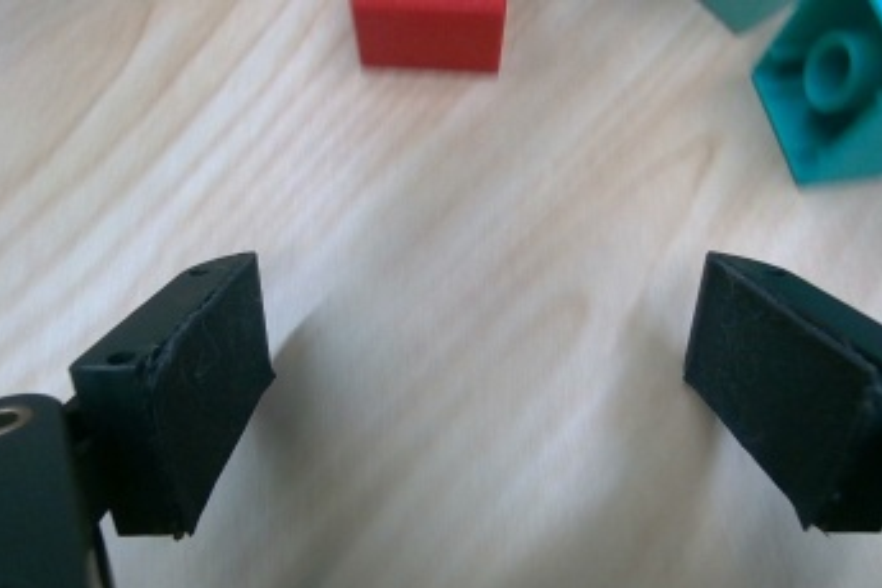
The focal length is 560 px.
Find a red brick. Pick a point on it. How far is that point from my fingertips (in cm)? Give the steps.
Where the fingertips would meet: pixel (469, 283), depth ~ 10.8 cm
Red brick: pixel (425, 34), depth ~ 11.6 cm
Forward = object depth - fingertip depth = 11.6 - 10.8 = 0.8 cm
Right of the fingertips ~ -0.9 cm
Down from the fingertips ~ -5.3 cm
Straight-line distance = sqrt(forward**2 + right**2 + down**2) = sqrt(0.8**2 + (-0.9)**2 + (-5.3)**2) = 5.4 cm
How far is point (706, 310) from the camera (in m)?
0.09
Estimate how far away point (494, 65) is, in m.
0.12
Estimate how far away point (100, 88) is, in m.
0.12
